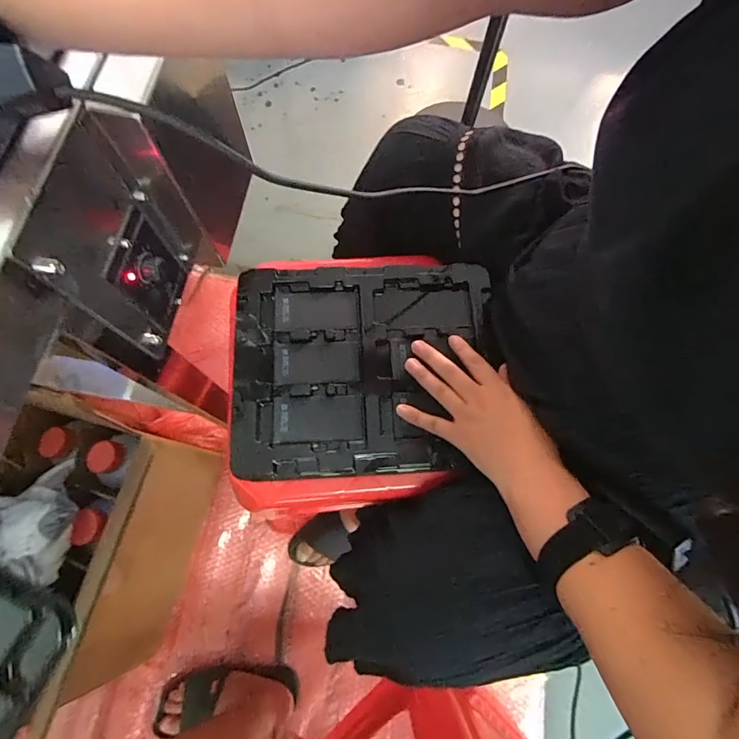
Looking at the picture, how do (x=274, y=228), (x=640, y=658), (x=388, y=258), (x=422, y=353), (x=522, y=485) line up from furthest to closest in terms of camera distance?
1. (x=274, y=228)
2. (x=388, y=258)
3. (x=422, y=353)
4. (x=522, y=485)
5. (x=640, y=658)

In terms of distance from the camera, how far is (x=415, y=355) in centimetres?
41.4

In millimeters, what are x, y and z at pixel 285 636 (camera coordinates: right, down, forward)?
(-164, 523, 802)

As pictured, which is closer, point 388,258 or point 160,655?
point 388,258

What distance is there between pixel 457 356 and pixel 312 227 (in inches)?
32.62

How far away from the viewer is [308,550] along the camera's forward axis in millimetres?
703

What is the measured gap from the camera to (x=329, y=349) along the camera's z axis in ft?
1.40

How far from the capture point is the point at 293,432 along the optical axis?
0.40 meters

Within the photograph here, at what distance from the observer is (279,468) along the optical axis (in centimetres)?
38.9

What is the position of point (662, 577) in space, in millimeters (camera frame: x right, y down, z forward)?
(168, 119, 235)

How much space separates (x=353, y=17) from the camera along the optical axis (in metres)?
0.17

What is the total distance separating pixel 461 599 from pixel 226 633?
69.1cm

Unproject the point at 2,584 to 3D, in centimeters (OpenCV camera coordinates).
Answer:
(-13.7, 8.0, 15.3)

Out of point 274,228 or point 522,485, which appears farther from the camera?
point 274,228

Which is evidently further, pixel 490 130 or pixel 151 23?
pixel 490 130

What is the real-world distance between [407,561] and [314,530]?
0.37 metres

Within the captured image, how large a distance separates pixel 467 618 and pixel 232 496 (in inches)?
27.88

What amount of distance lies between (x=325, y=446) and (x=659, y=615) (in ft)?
0.88

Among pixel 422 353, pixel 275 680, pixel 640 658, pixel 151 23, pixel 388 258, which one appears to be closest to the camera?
pixel 151 23

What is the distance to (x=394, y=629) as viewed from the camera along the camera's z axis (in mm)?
333

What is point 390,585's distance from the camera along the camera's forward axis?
0.36 meters

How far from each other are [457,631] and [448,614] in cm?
1.2

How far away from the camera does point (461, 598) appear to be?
0.31 metres
